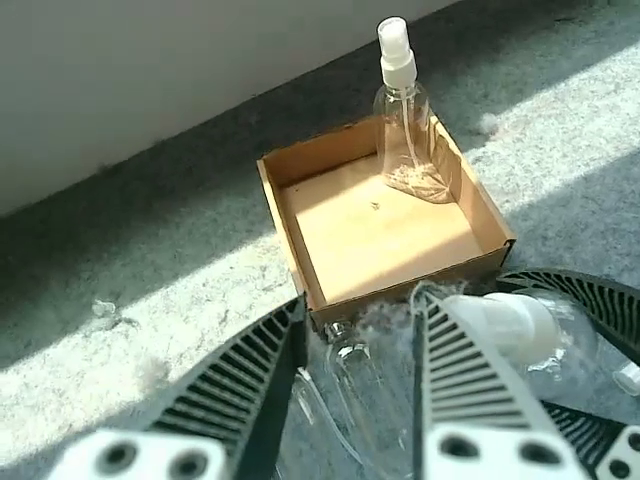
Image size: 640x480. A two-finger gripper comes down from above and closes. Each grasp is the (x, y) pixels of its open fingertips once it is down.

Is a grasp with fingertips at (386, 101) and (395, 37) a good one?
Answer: Yes

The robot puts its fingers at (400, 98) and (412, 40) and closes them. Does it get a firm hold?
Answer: Yes

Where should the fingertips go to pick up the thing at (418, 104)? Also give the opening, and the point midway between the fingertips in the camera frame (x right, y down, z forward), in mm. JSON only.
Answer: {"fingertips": [[358, 52], [442, 80]], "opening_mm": 67, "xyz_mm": [55, -119, 310]}

